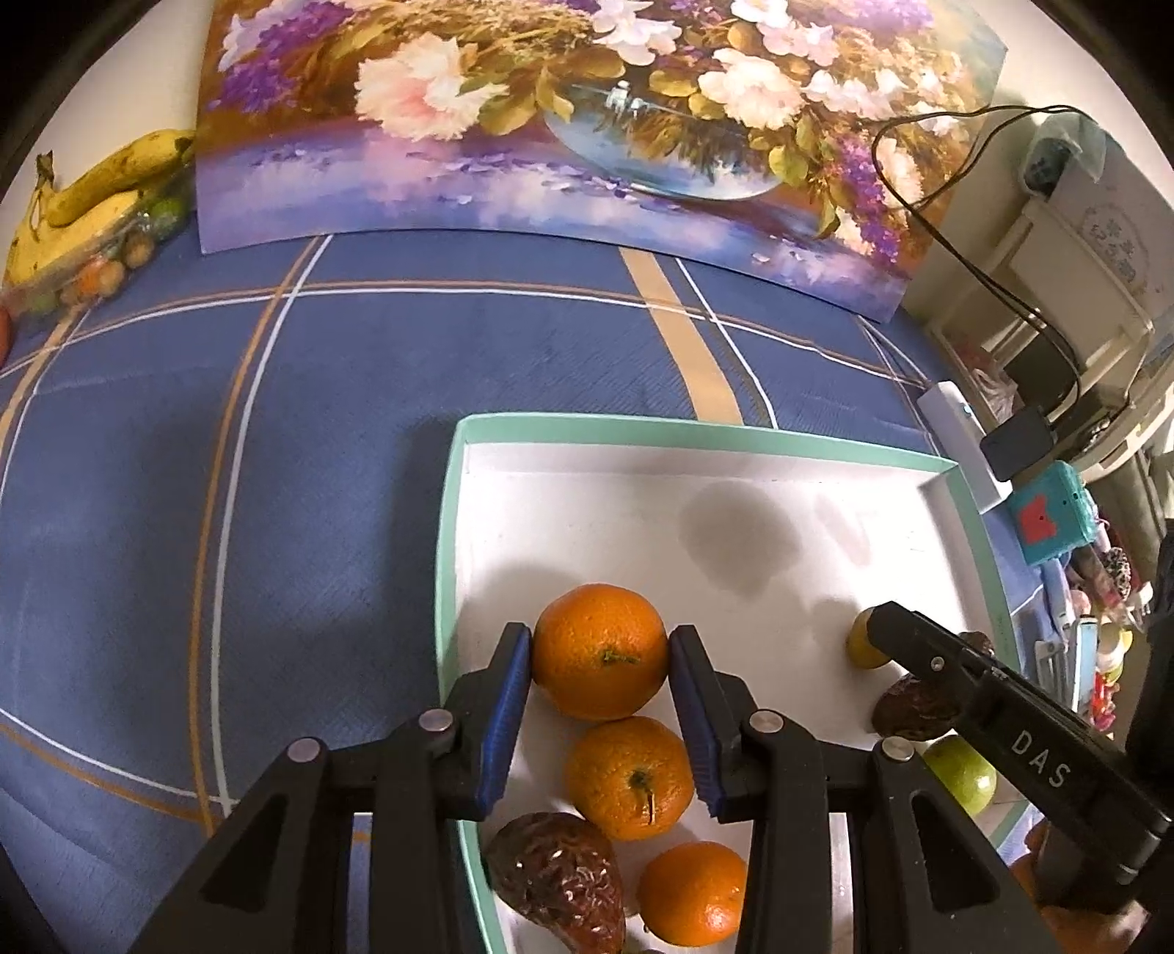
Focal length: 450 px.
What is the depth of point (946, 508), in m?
0.224
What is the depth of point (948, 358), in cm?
41.7
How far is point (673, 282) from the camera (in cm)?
25.7
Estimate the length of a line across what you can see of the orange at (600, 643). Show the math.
True size ≈ 3.7 cm
Edge pixels: (600, 583), (600, 721)
Size in pixels = 721 − 583 = 138 px
